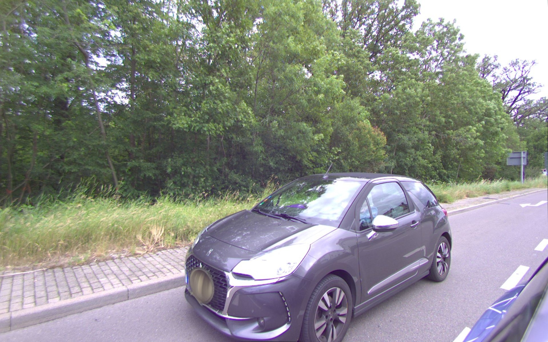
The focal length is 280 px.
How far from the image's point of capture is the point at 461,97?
80.9 ft

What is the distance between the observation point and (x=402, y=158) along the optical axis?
2145 cm

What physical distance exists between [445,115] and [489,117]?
553 cm

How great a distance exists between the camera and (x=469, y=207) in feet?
37.6

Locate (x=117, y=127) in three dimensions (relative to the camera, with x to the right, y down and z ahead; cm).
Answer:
(-618, -155, 1144)

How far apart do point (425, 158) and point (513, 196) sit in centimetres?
617

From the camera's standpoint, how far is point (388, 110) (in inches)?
907

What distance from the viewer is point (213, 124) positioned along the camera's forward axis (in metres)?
10.4

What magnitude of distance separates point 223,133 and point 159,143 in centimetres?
310

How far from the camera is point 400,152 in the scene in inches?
863

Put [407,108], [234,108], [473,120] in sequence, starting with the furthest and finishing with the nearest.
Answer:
[473,120] > [407,108] > [234,108]

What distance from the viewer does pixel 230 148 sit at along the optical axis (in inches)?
615

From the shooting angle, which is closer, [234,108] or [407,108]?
[234,108]

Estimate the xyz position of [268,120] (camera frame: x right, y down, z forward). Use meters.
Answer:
(-0.11, -2.26, 14.23)

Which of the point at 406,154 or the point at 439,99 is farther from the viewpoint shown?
the point at 439,99

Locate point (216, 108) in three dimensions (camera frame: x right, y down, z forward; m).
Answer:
(-1.98, -2.12, 10.51)

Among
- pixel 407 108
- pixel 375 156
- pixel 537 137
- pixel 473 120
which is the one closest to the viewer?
pixel 375 156

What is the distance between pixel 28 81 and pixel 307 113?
12889 millimetres

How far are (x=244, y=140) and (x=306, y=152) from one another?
3.24m

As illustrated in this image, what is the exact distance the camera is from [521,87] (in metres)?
46.0

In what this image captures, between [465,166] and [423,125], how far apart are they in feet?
23.5

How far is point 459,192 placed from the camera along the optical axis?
15.4 metres

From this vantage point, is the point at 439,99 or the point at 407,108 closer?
the point at 407,108
